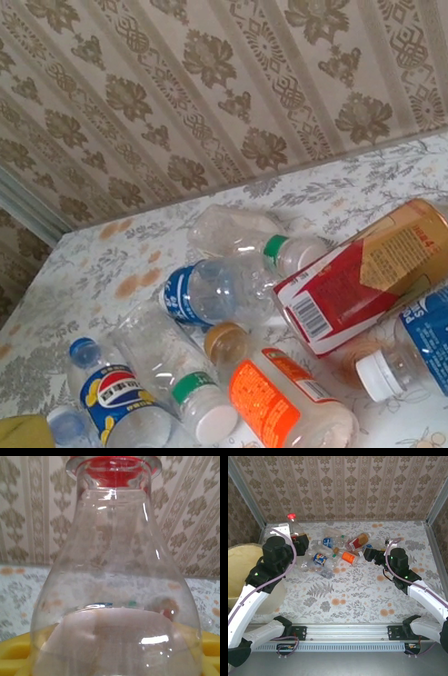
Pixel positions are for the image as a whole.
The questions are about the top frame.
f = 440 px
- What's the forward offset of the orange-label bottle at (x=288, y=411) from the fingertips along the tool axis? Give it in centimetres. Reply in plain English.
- Only counting the approach direction, the orange-label bottle at (x=288, y=411) is forward of the fingertip plane by 14.1 centimetres.
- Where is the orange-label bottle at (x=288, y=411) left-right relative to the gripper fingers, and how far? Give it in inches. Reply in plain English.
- For the fingers to line up with the orange-label bottle at (x=288, y=411), the hand should shift 0.6 inches right.
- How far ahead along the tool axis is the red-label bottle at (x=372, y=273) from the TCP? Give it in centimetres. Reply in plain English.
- In the gripper's forward direction, the gap from the tips to the red-label bottle at (x=372, y=273) measures 21.5 centimetres.
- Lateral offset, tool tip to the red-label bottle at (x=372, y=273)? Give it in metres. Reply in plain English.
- I need to move sideways to line up with the red-label bottle at (x=372, y=273), and the move is 0.079 metres right.
